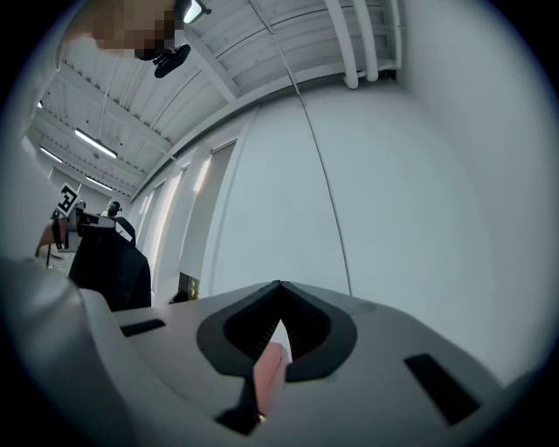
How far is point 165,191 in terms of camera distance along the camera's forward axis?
184.1 centimetres

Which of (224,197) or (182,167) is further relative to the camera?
(182,167)

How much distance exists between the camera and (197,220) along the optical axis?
4.175 feet

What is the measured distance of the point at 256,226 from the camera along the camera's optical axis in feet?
2.244

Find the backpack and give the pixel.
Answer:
(108, 263)

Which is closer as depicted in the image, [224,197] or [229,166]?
[224,197]

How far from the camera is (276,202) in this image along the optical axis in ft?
2.227

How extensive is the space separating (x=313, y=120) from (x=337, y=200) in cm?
64.9

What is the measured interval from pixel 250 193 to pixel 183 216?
1100 millimetres

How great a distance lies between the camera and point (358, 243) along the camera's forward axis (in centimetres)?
45.6

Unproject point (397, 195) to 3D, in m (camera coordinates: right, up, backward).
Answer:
(0.480, 0.094, -0.438)

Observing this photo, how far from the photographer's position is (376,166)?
0.513 meters

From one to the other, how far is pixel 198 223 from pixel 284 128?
120.6 centimetres

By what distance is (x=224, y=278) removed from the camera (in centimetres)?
66.6

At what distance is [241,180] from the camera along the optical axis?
2.850ft

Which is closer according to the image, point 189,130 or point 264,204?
point 264,204

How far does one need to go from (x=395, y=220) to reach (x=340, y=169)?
335 millimetres

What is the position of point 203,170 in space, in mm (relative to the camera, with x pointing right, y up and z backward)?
(-1075, 656, -1582)
